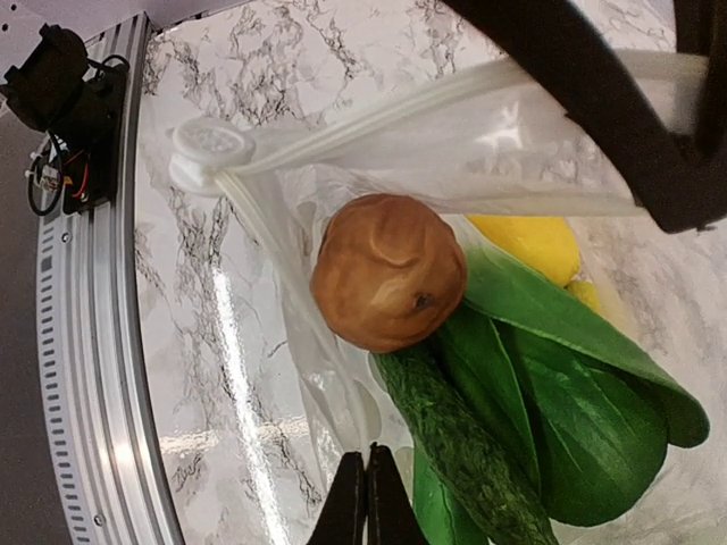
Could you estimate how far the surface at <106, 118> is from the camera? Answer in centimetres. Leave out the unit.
33.9
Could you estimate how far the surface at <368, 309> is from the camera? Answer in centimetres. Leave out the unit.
11.9
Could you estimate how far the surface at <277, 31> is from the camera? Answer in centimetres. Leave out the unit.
37.6
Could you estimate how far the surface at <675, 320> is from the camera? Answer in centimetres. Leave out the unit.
25.5
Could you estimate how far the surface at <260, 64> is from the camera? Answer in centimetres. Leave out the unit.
36.2
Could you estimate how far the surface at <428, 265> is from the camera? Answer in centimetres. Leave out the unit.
11.8
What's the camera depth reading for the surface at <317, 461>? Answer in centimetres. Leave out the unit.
25.6
